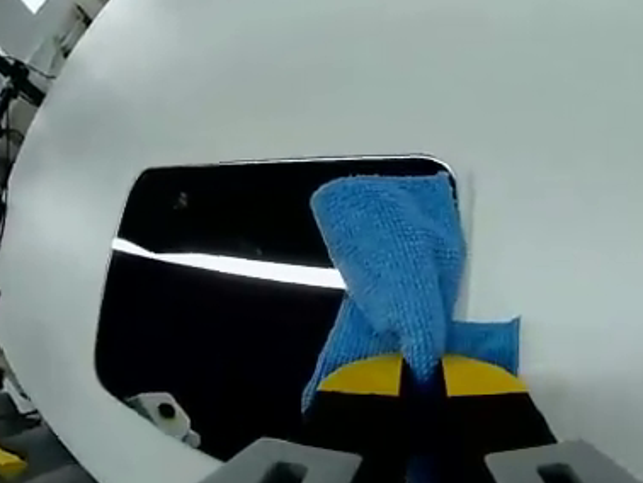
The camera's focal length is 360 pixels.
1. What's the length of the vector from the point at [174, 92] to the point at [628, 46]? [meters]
0.333 m
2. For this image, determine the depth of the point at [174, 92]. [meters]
0.267 m
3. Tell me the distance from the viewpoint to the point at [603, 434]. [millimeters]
95 mm
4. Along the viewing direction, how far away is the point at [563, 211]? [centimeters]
12.5 cm
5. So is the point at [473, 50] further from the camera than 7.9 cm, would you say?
Yes
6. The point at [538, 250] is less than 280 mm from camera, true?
Yes
